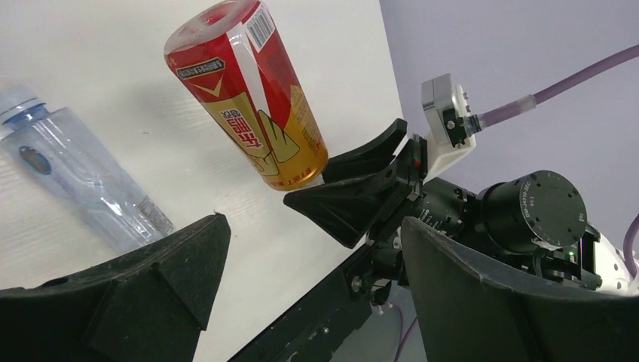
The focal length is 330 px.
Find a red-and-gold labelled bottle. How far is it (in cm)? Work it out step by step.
Location: (249, 99)
Edges: (220, 126), (291, 65)
Apparent size = √((291 − 220)² + (126 − 65)²) = 94 px
Real size ≈ 6.7 cm
Depth = focal length × real size ÷ apparent size = 330 × 6.7 ÷ 94 = 23.5 cm
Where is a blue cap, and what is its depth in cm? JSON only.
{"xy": [20, 106], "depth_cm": 25.5}
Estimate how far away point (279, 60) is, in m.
0.221
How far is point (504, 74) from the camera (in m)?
0.683
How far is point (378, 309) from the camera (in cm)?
68.5
